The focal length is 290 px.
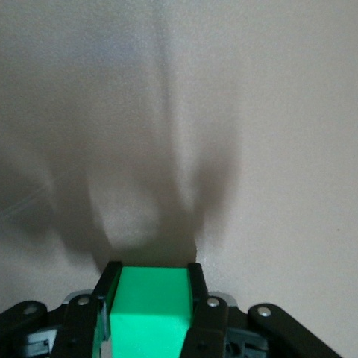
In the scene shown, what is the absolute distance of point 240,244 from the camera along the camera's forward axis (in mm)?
155

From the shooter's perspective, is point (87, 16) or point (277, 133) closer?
point (87, 16)

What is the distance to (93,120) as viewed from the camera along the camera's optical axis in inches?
5.09

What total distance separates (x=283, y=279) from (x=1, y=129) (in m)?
0.163

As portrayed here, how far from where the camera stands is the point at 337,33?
128 millimetres

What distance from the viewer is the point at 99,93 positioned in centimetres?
12.6

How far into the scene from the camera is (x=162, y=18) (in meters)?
0.120

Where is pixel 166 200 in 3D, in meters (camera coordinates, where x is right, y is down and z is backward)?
(-0.007, 0.011, -0.144)

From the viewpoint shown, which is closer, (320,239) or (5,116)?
(5,116)

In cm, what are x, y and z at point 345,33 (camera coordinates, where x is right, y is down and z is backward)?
(7.3, -6.4, -12.9)

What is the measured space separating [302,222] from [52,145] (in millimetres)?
132

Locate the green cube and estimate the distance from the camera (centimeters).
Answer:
(151, 305), 12.2 centimeters

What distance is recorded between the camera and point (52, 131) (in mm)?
129

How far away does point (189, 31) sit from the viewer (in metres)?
0.122

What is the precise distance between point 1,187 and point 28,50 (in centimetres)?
6.3

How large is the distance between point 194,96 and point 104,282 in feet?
0.314

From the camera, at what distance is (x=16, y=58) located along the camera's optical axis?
11.8 cm
